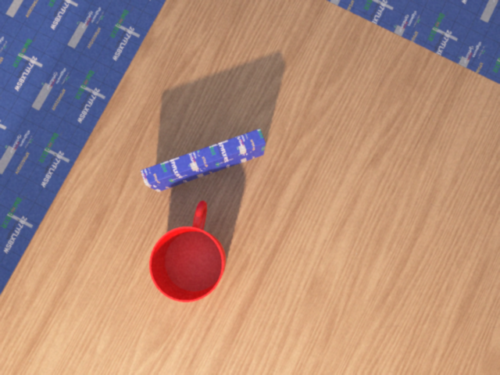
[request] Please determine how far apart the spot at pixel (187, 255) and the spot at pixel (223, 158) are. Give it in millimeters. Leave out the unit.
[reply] 153
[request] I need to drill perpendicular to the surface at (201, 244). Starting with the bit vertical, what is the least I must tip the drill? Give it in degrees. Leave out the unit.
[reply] 0
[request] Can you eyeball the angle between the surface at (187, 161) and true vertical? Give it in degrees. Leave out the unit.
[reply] 90
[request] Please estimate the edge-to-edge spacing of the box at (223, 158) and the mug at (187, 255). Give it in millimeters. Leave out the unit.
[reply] 38
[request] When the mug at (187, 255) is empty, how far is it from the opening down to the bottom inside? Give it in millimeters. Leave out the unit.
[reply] 86
